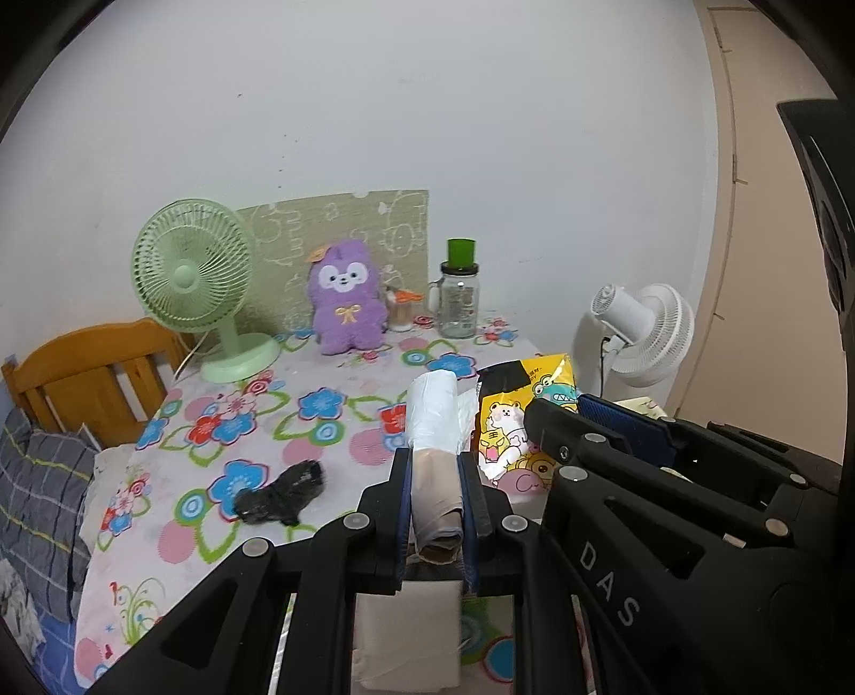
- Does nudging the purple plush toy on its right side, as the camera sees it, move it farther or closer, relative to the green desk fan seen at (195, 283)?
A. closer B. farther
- A
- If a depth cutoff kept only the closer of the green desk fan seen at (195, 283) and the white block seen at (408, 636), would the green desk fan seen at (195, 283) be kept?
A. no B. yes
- A
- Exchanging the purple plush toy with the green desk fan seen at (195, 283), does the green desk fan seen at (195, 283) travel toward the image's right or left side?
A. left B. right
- B
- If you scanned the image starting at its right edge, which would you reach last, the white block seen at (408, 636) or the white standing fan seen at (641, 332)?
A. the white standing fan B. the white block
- B
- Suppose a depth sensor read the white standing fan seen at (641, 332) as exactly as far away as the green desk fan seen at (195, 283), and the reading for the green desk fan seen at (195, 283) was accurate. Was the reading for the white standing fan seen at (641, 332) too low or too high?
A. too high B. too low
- B
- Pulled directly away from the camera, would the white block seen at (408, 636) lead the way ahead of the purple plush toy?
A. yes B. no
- B
